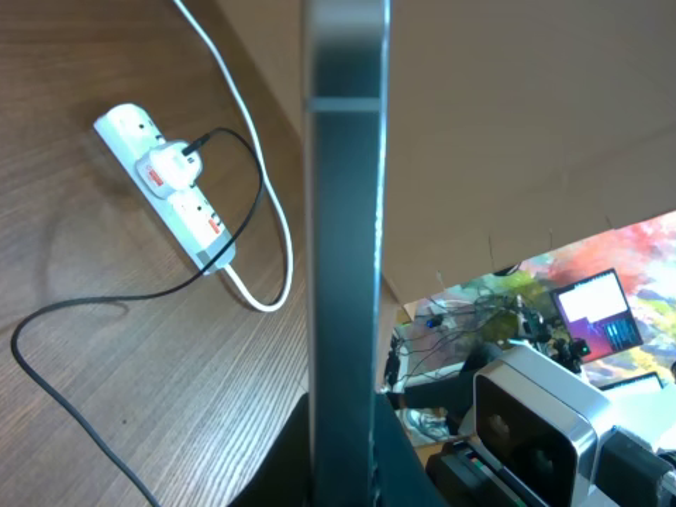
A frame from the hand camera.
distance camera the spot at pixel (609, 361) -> Estimated at 258.2 centimetres.
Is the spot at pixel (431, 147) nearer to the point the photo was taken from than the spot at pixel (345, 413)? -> No.
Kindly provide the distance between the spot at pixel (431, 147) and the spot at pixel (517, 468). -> Looks like 71.4 centimetres.
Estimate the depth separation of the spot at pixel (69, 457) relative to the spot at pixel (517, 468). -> 17.6 centimetres more distance.
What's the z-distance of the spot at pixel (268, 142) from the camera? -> Close to 77.4 centimetres.
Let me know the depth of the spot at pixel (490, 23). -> Somewhere near 70.7 centimetres.
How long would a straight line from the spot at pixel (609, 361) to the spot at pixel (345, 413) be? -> About 302.5 centimetres, straight-line.
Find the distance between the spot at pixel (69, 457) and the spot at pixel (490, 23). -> It's about 77.1 centimetres.
